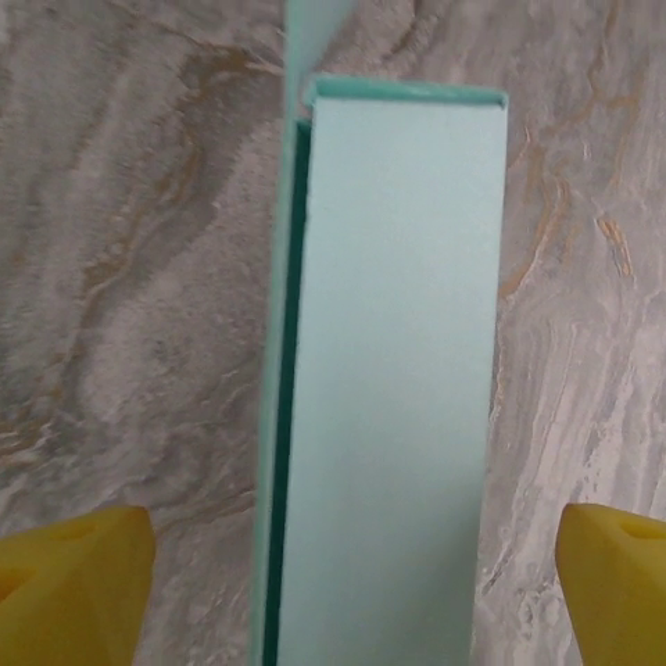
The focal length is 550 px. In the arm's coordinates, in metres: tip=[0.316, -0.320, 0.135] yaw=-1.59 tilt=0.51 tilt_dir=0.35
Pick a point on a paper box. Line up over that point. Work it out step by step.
Paper box: at (387, 376)
Spot straight below the gripper: (365, 516)
Gap right in the image ~ 0.004 m
Gap up in the image ~ 0.027 m
Image right, in the arm's axes = (cos(yaw), sin(yaw)) = (cos(-1.59), sin(-1.59)) = (-0.019, -1.000)
Image up, in the arm's axes = (-sin(yaw), cos(yaw)) = (1.000, -0.019)
Move = gap right * image right + gap up * image up = 0.004 * (-0.019, -1.000) + 0.027 * (1.000, -0.019) = (0.027, -0.005) m
Target = tip + move = (0.316, -0.320) + (0.027, -0.005) = (0.343, -0.325) m
Length of the move = sqrt(0.027**2 + (-0.005)**2) = 0.027 m
Lined up before moving (within 0.02 m)? 0.027 >= 0.02, so no
